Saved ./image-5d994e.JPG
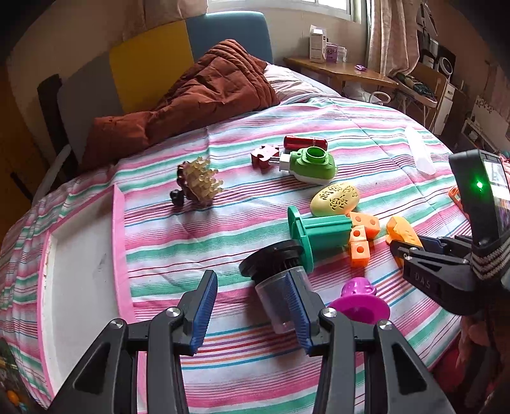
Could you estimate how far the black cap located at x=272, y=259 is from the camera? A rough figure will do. ~6 inches
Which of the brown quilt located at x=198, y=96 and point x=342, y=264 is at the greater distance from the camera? the brown quilt located at x=198, y=96
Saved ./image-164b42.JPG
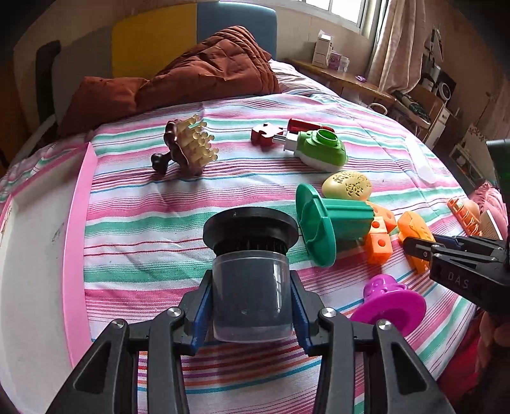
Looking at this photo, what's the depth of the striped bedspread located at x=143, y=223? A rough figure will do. ~6 inches
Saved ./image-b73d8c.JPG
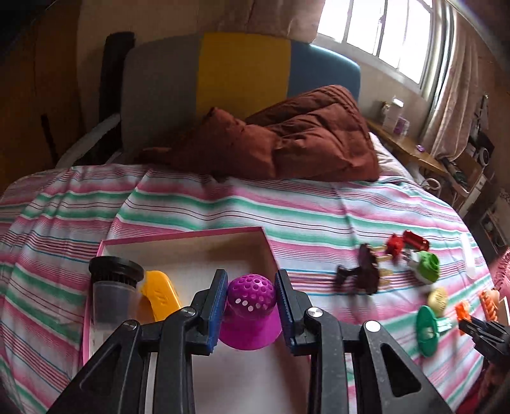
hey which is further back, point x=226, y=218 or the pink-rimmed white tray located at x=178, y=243 point x=226, y=218
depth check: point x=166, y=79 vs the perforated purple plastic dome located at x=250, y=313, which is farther point x=166, y=79
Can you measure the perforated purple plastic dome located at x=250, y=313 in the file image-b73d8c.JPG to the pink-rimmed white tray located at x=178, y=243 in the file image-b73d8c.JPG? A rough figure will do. ~5 inches
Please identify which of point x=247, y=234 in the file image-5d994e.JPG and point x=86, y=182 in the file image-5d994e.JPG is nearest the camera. point x=247, y=234 in the file image-5d994e.JPG
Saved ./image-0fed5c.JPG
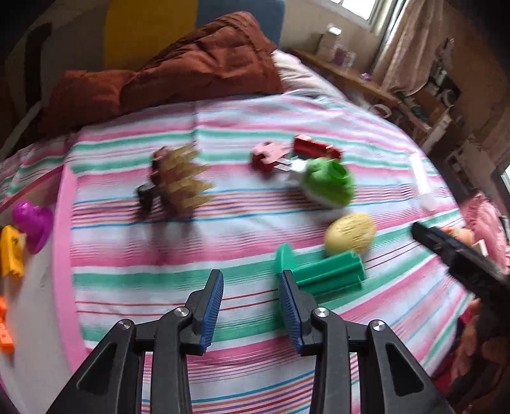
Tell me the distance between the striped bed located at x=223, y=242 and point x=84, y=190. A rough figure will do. ~7 inches
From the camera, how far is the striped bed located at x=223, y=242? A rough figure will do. ~7 inches
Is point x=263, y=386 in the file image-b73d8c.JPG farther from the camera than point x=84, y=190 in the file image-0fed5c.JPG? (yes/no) no
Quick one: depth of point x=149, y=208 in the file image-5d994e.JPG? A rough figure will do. ~10 inches
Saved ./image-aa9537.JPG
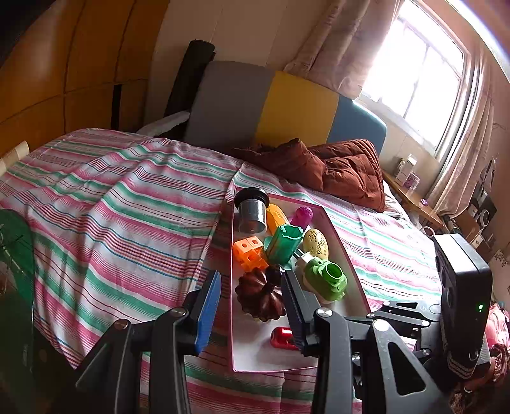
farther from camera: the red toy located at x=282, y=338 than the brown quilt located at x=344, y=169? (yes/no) no
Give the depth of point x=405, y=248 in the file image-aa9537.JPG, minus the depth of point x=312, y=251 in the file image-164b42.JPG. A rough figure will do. 12 inches
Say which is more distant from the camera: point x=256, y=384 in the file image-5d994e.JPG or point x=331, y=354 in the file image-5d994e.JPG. point x=256, y=384 in the file image-5d994e.JPG
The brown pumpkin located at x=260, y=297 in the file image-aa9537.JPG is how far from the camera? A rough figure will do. ~7 inches
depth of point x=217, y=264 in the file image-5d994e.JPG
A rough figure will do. ~8 inches
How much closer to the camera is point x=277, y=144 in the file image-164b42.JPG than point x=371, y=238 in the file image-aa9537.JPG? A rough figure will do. 8 inches
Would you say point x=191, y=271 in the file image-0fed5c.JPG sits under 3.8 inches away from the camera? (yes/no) no
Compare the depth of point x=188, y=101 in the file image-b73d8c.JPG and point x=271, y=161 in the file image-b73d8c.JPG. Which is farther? point x=188, y=101 in the file image-b73d8c.JPG
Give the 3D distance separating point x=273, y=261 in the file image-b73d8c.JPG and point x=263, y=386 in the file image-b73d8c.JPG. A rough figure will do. ~5 inches
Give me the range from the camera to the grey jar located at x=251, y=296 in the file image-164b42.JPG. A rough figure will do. ~3 inches
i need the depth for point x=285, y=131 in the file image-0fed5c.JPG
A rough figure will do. ~11 inches
